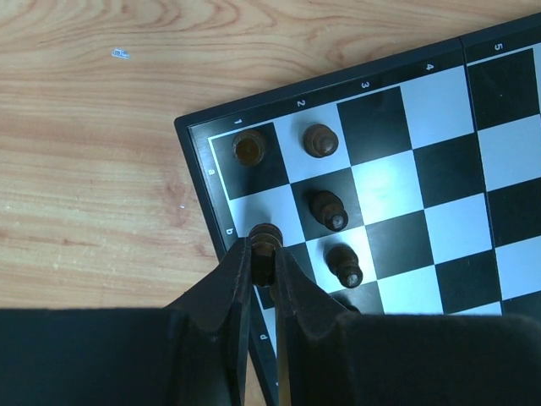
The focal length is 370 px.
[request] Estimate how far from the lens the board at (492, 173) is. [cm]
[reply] Estimated at 18.5 centimetres.
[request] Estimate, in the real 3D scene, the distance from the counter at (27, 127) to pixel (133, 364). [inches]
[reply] I'd say 8.1 inches.
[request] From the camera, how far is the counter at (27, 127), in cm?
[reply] Around 19.0 centimetres.
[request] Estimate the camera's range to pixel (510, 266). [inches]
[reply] About 7.7 inches from the camera.
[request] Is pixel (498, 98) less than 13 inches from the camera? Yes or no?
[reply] Yes.
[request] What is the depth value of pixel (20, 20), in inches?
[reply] Somewhere near 7.0 inches.
